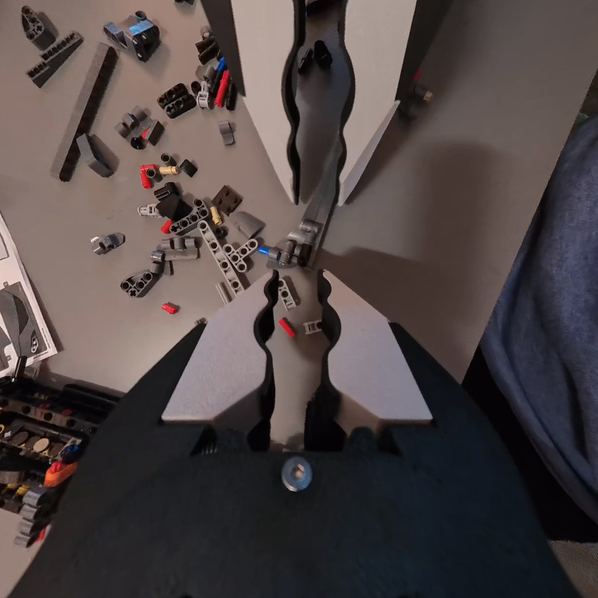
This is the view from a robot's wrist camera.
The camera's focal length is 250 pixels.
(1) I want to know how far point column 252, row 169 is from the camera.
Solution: ~18.5 cm
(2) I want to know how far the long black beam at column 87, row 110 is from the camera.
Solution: ~18.4 cm
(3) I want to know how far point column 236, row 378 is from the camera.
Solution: ~7.3 cm
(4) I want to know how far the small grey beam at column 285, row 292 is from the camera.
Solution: ~18.3 cm
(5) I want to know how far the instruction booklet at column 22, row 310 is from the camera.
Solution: ~19.0 cm
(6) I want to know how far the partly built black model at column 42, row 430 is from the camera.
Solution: ~16.5 cm
